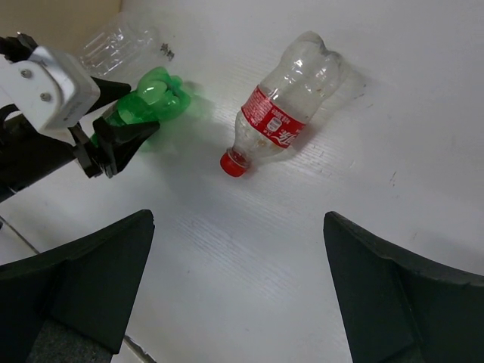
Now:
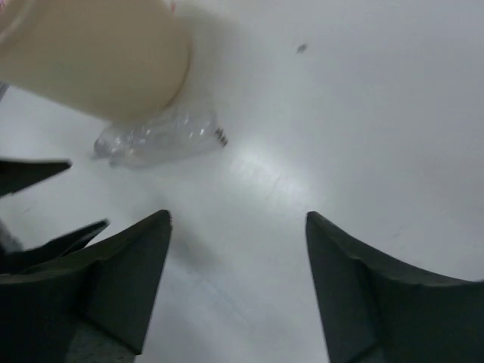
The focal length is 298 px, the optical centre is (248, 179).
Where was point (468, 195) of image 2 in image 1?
[431, 21]
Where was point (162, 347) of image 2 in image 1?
[151, 279]
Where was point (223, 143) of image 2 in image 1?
[168, 57]
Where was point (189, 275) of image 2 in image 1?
[161, 201]
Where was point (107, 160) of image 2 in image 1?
hidden
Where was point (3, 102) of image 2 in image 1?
out of view
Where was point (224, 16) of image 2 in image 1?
out of view
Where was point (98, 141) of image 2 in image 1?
hidden
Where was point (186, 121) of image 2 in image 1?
[129, 48]
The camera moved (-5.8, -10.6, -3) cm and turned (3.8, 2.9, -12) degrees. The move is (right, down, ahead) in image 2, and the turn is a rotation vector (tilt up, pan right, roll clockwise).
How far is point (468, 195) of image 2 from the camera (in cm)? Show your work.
In image 1: (431, 21)
Lens distortion: small
Corrected for the turn = (431, 21) rotated by (-3.8, -2.9, 12) degrees = (431, 87)
Shift in y = 87 − 195 = -108 px
Pixels from centre = 87 − 179 = -92 px
Depth = (focal length × move down − pixels from centre × move ahead) ÷ shift = (298 × (-10.6) − (-92) × (-3)) ÷ (-108) = (-3158.8 − 276) ÷ (-108) = -3434.8 ÷ (-108) = 31.8 cm
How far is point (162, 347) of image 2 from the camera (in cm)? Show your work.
In image 1: (151, 279)
Lens distortion: small
Corrected for the turn = (151, 279) rotated by (-3.8, -2.9, 12) degrees = (110, 278)
Shift in y = 278 − 347 = -69 px
Pixels from centre = 278 − 179 = 99 px
Depth = (focal length × move down − pixels from centre × move ahead) ÷ shift = (298 × (-10.6) − 99 × (-3)) ÷ (-69) = (-3158.8 − (-297)) ÷ (-69) = -2861.8 ÷ (-69) = 41.5 cm
